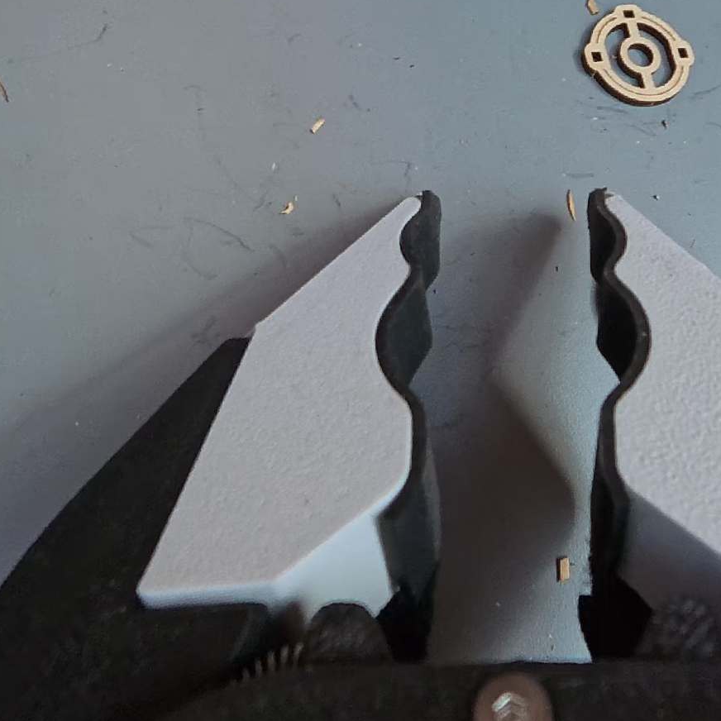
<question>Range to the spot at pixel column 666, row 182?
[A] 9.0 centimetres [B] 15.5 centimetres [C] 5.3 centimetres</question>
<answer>B</answer>
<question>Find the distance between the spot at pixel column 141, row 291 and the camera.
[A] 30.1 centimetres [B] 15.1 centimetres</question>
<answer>B</answer>
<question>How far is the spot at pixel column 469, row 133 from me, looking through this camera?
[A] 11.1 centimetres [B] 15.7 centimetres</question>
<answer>B</answer>
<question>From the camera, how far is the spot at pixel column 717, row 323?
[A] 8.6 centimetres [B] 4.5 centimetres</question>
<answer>A</answer>
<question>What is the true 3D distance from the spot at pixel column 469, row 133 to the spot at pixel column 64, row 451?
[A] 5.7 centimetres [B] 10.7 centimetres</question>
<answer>B</answer>
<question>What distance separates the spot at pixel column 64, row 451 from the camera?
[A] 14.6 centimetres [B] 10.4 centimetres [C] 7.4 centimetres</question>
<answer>A</answer>
